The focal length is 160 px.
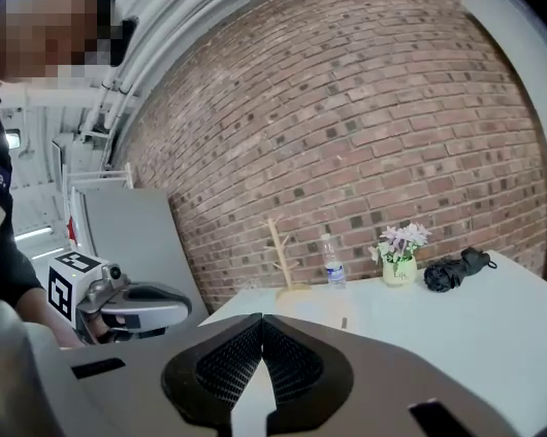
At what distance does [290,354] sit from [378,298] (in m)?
0.505

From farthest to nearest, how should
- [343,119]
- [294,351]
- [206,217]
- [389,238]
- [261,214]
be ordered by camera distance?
[206,217] → [261,214] → [343,119] → [389,238] → [294,351]

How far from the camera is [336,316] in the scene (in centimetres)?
39.9

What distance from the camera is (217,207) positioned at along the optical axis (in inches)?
31.91

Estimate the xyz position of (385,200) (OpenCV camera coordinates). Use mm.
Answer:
(410, -74, 509)

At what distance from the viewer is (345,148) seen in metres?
0.543

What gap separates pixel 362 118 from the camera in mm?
499

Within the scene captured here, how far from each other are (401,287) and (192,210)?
109.0cm

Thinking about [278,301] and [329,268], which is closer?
[329,268]

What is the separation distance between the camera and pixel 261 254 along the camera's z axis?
0.741 meters

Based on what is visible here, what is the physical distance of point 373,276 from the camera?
1.796 ft

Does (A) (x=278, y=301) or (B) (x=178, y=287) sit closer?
(A) (x=278, y=301)

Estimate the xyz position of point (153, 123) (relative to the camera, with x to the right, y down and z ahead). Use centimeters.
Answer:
(-95.8, -81.5, 97.5)

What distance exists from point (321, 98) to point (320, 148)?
21.7 centimetres

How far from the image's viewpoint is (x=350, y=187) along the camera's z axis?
21.84 inches

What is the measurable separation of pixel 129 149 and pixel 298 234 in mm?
1867

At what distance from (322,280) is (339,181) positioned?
419mm

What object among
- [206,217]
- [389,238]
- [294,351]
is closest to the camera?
[294,351]

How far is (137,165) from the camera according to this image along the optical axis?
3.734 ft

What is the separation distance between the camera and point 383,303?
1.227 feet

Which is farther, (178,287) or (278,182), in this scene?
(178,287)

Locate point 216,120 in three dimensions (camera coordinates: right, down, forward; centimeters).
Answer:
(-29.7, -53.8, 74.2)

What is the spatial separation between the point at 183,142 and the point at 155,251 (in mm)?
690
